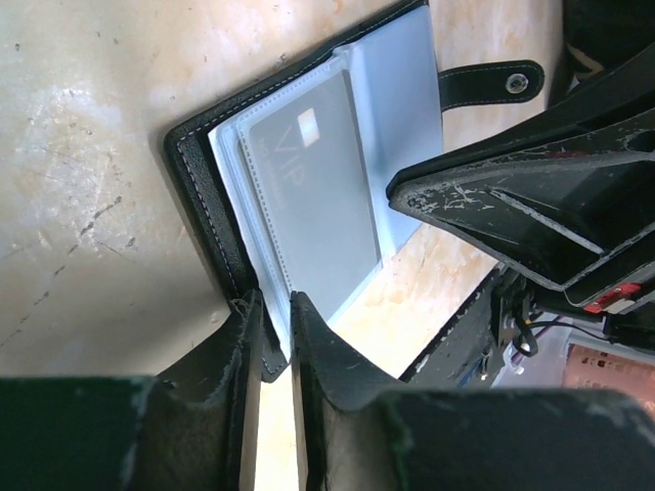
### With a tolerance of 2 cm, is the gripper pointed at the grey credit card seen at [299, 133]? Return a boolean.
false

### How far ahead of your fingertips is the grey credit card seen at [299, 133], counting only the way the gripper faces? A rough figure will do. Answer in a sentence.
Looking down the gripper's axis, the fingertips are behind the grey credit card seen at [299, 133] by 0.04 m.

